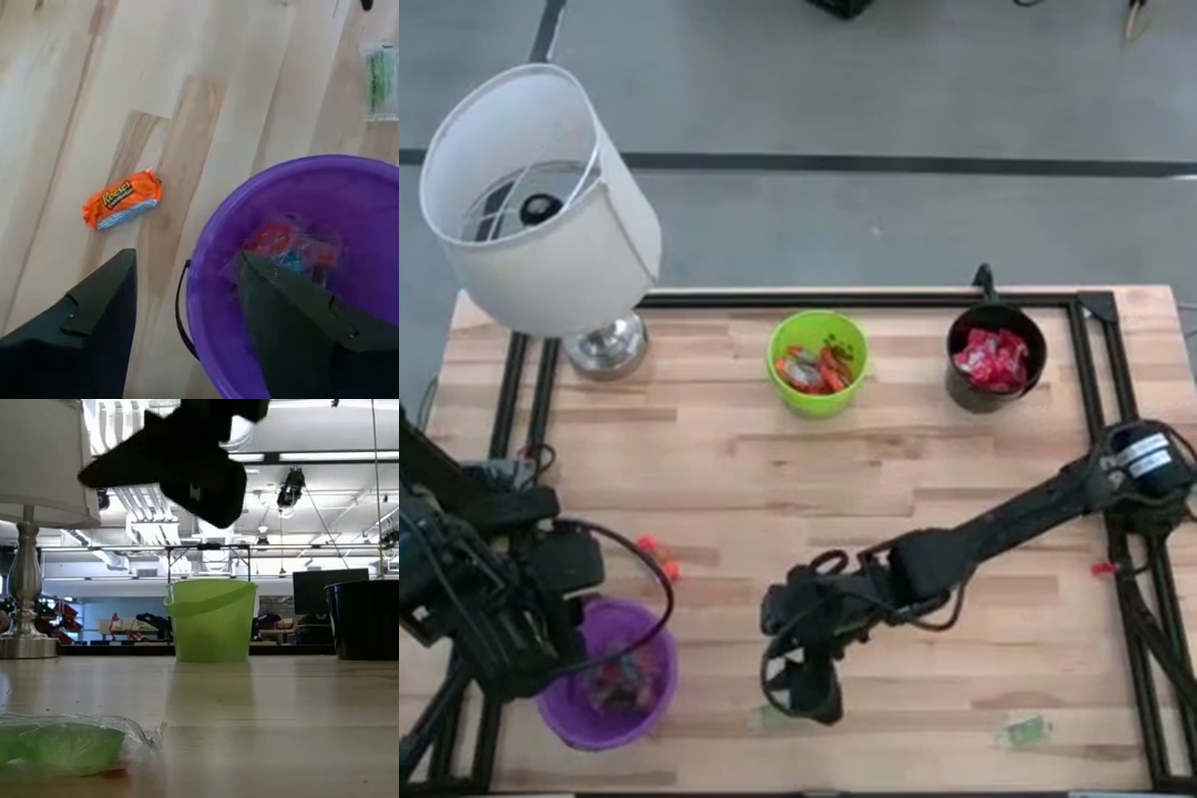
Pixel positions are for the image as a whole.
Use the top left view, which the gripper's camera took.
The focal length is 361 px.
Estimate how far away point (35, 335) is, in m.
0.058
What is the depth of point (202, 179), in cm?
34.6
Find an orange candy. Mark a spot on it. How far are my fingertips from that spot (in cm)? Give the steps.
Where the fingertips would meet: at (189, 265), depth ≈ 11.0 cm
Orange candy: at (122, 201), depth ≈ 33.8 cm
Ahead = object depth - fingertip depth = 33.8 - 11.0 = 22.8 cm
Right of the fingertips ≈ -4.2 cm
Down from the fingertips ≈ -2.1 cm
Total distance = sqrt(ahead^2 + right^2 + down^2) = sqrt(22.8^2 + (-4.2)^2 + (-2.1)^2) = 23.3 cm
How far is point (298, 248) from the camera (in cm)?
28.8
